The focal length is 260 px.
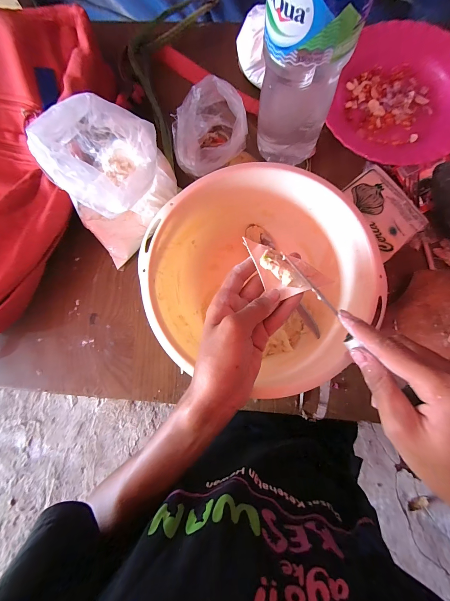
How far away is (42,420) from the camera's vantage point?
111.1 centimetres

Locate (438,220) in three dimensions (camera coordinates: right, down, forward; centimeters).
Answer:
(29.0, -10.9, 35.8)

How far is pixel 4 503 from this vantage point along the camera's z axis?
1.073 meters

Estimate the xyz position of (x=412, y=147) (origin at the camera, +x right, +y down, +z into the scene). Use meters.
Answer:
(0.267, -0.217, 0.376)

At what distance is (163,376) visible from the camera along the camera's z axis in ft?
1.184

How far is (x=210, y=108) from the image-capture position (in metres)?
0.354

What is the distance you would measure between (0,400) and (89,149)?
1.279 metres

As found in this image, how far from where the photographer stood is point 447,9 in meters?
0.565

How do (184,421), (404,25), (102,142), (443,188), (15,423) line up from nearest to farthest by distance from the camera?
(184,421), (102,142), (443,188), (404,25), (15,423)

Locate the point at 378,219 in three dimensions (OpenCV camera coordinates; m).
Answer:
(0.190, -0.100, 0.326)

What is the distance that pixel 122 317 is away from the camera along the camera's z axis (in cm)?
37.5

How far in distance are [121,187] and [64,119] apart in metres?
0.098

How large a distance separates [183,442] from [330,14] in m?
0.361

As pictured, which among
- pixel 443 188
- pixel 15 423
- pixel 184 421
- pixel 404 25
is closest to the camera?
pixel 184 421

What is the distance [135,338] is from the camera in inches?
14.54

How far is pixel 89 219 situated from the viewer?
343mm

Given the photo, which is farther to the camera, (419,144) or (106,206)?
(419,144)

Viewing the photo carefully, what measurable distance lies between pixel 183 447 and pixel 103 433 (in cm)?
103.4

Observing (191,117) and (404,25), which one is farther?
(404,25)

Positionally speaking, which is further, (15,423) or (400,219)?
(15,423)

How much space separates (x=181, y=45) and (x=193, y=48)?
1.9 cm

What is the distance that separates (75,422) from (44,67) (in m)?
1.169

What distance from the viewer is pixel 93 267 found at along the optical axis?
0.389 metres
